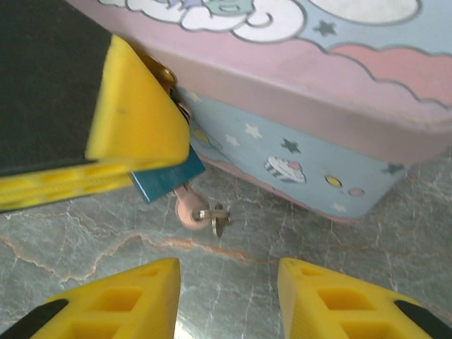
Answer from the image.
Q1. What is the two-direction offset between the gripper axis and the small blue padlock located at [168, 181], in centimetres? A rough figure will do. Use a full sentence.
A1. In the gripper frame, pointing the fingers straight at the small blue padlock located at [168, 181] calls for a shift of 2 centimetres to the left and 3 centimetres up.

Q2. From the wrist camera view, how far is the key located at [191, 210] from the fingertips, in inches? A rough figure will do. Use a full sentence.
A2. The distance separating the key located at [191, 210] from the fingertips is 1 inch.

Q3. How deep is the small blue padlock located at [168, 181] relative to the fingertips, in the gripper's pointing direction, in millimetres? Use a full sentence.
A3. The forward distance from the fingertips along the tool axis to the small blue padlock located at [168, 181] is 14 millimetres.

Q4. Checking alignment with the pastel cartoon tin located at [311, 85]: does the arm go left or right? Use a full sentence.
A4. To bring the tool in line with the pastel cartoon tin located at [311, 85], nudge it right.

